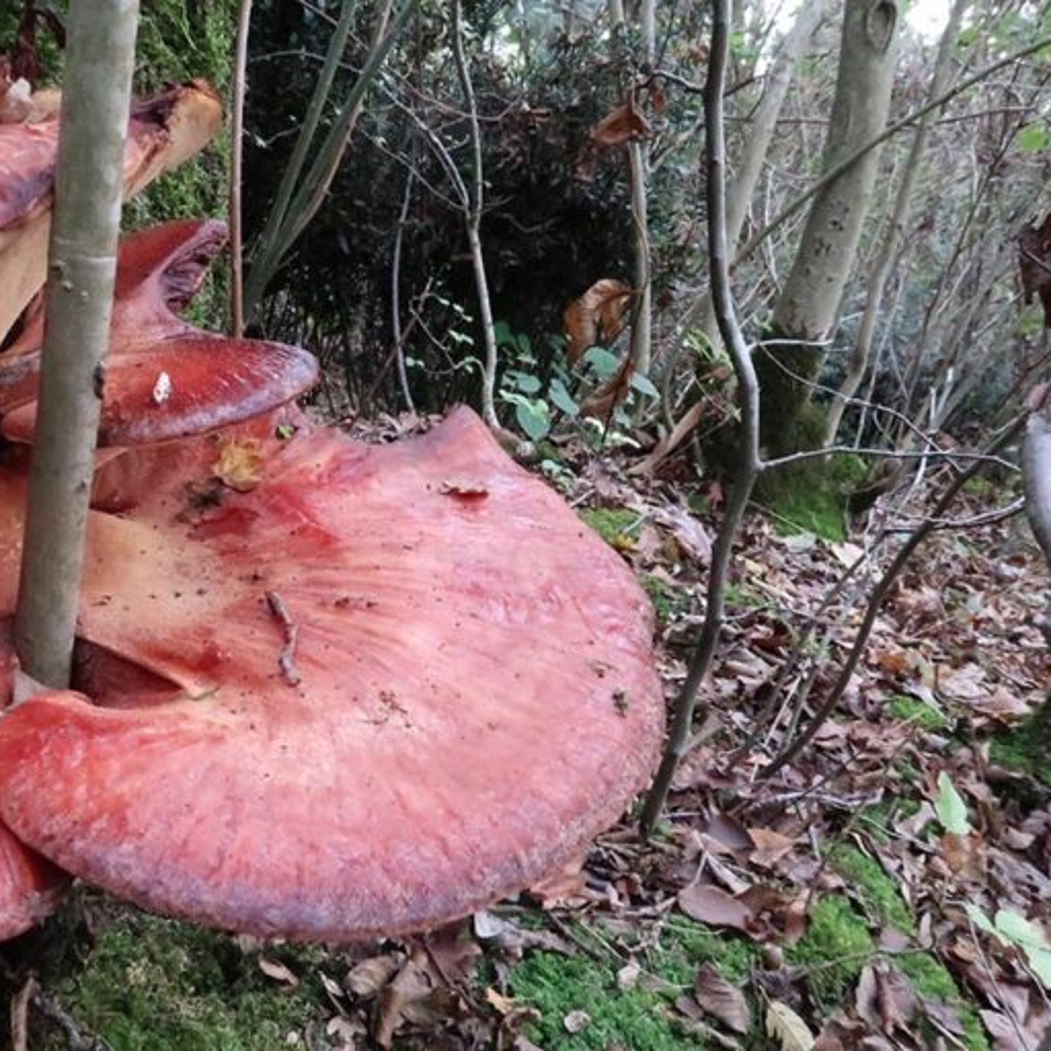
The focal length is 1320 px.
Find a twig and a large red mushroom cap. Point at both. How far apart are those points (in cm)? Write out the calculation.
Twig: pixel (879, 600), depth ~ 78.1 cm
Large red mushroom cap: pixel (341, 690), depth ~ 42.8 cm
Offset across the image ~ 32.1 cm
Depth offset = 78.1 - 42.8 = 35.3 cm
Distance = sqrt(offset across the image**2 + depth offset**2) = sqrt(32.1**2 + 35.3**2) = 47.7 cm
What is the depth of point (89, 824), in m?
0.37
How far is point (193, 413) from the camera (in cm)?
42.3
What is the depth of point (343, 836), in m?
0.38
